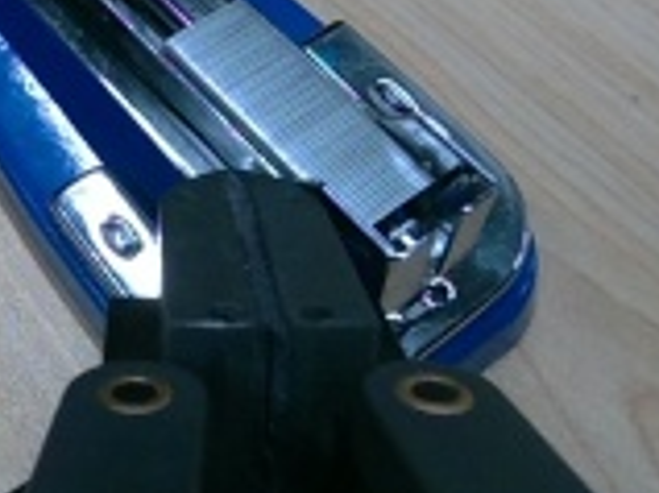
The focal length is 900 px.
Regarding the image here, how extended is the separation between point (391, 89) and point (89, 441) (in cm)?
7.5

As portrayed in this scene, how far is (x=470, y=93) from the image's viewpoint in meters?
0.155

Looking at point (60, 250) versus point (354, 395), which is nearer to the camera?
point (354, 395)

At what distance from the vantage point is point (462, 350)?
0.124 metres

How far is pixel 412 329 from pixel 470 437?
5.1 centimetres

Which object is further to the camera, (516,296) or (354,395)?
(516,296)

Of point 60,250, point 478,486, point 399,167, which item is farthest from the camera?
point 60,250

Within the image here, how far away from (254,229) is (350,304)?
1.5 centimetres

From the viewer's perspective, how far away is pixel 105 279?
113mm

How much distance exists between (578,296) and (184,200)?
0.070 metres

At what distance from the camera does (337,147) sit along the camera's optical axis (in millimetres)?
99

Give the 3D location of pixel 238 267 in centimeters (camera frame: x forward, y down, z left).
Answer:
(8.2, 0.2, 0.9)

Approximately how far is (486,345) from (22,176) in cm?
6.9

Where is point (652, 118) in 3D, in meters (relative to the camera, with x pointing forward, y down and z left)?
(0.156, -0.021, -0.051)

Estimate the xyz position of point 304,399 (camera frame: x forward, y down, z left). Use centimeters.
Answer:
(7.6, 1.3, 0.2)

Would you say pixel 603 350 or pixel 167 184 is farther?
pixel 603 350

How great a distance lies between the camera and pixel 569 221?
14.5cm

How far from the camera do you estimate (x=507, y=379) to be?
13.2cm

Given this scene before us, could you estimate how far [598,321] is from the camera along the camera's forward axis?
0.453 ft

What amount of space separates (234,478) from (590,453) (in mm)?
66

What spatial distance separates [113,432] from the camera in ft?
0.209

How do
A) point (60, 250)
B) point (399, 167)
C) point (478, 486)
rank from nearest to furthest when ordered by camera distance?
point (478, 486) → point (399, 167) → point (60, 250)

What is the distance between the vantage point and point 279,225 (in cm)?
8.8
